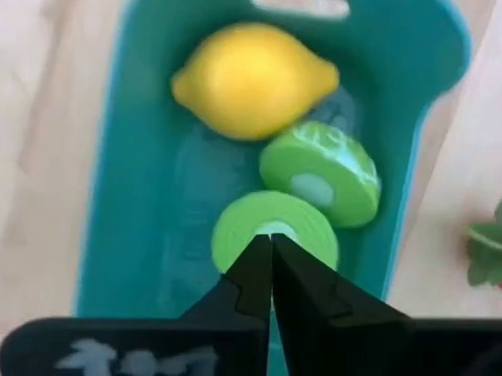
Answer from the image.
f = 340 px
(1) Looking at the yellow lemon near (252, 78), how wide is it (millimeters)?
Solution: 45mm
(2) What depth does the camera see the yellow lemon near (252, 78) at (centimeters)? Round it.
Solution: The camera is 12cm from the yellow lemon near (252, 78).
